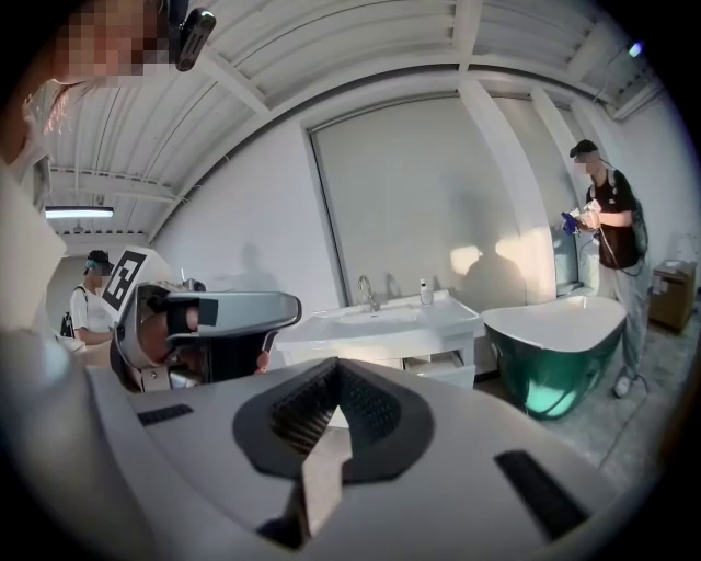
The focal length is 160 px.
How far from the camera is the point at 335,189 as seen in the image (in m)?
1.230

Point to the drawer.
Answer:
[447,368]

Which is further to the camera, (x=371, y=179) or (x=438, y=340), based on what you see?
(x=371, y=179)

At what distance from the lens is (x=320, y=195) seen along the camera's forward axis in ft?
3.956

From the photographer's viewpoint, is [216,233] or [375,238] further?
[216,233]

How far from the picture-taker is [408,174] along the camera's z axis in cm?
108.9

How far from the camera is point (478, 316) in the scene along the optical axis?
1.819 ft

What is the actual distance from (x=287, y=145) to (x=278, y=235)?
0.783 meters

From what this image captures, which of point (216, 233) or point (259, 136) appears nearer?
point (259, 136)

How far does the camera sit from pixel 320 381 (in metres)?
0.085

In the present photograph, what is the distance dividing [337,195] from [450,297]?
110.0 cm

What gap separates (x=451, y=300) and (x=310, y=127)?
1.792 metres

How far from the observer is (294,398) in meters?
0.064

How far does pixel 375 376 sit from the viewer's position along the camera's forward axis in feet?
0.264

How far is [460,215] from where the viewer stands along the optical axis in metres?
1.034

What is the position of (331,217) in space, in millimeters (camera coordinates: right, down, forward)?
(-121, -494, 1264)

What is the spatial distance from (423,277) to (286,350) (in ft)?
3.333

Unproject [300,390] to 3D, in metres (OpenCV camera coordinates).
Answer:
(-0.022, 0.053, 0.069)
